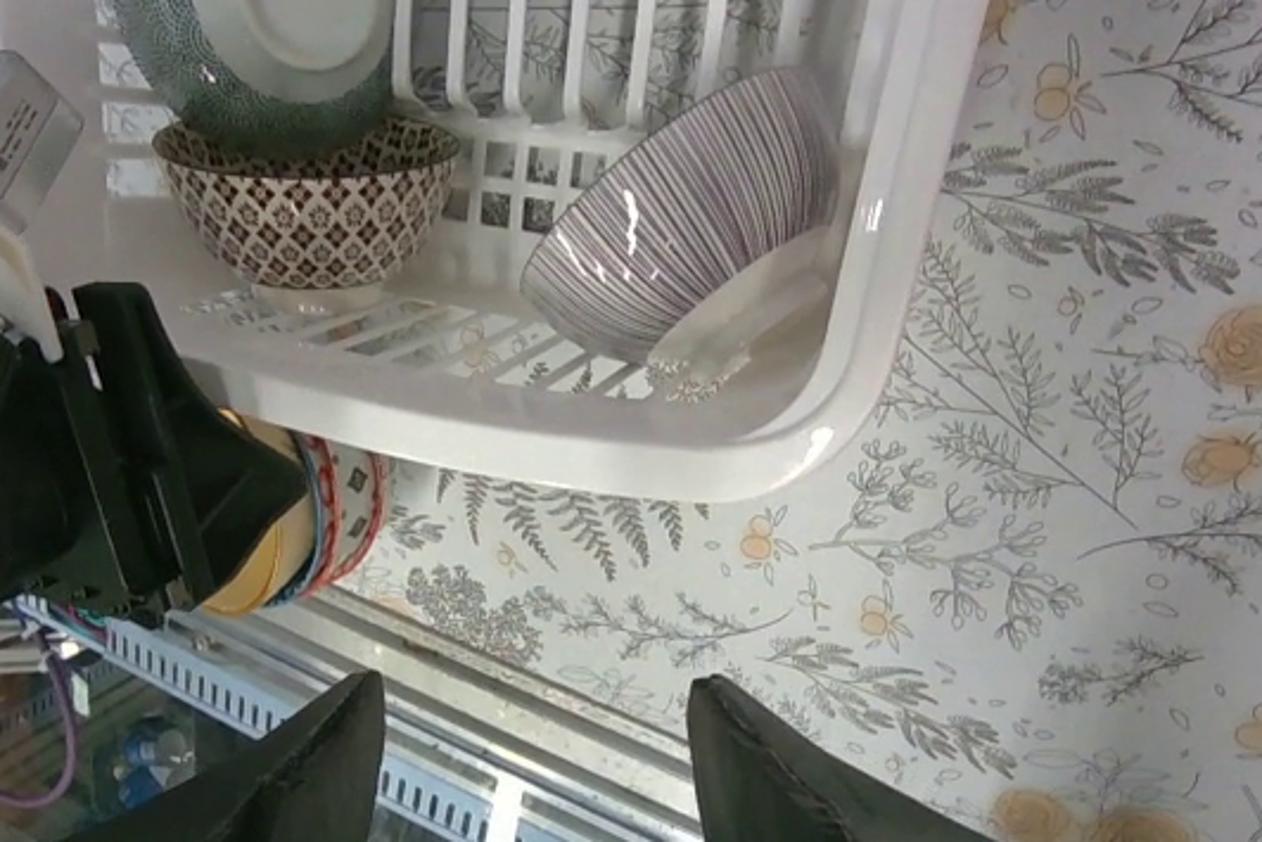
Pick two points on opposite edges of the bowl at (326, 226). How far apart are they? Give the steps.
Physical size ≈ 9.1 cm
Edge pixels: (187, 218), (439, 212)
Size in pixels = √((439 − 187)² + (218 − 212)²) = 252 px
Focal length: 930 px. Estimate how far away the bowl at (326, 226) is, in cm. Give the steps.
Depth = focal length × physical size ÷ size in pixels = 930 × 9.1 ÷ 252 = 33.6 cm
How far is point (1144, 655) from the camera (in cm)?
35.2
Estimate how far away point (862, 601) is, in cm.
39.3
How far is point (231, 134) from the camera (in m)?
0.356
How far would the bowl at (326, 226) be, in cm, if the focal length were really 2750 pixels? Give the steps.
Depth = focal length × physical size ÷ size in pixels = 2750 × 9.1 ÷ 252 = 99.3 cm
